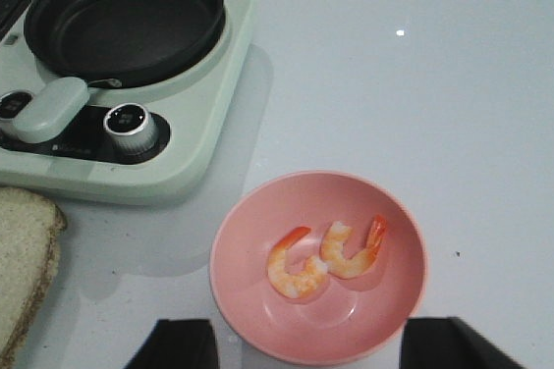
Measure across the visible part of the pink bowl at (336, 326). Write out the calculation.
True span ≈ 13.2 cm
Opposite edges: (210, 268), (425, 268)
Apparent span = 425 - 210 = 215 px
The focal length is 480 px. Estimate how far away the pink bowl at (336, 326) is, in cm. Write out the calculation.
Depth = focal length · true span / apparent span = 480 · 13.2 / 215 = 29.5 cm
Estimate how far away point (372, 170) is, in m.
0.406
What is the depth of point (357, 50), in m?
0.487
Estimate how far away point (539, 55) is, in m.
0.470
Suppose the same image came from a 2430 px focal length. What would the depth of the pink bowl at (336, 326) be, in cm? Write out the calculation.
Depth = focal length · true span / apparent span = 2430 · 13.2 / 215 = 149.2 cm
